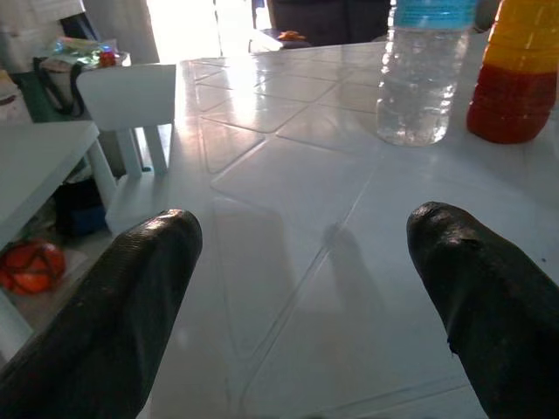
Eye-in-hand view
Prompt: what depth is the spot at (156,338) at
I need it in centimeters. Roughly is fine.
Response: 7 centimeters

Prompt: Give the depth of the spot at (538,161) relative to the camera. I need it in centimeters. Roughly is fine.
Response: 28 centimeters

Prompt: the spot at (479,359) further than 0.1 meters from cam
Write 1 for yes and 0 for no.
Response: 0

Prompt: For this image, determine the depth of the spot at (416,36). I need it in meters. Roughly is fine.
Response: 0.27 meters

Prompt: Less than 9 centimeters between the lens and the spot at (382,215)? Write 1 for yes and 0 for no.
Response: 0

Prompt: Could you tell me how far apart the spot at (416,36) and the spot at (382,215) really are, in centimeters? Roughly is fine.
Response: 14 centimeters

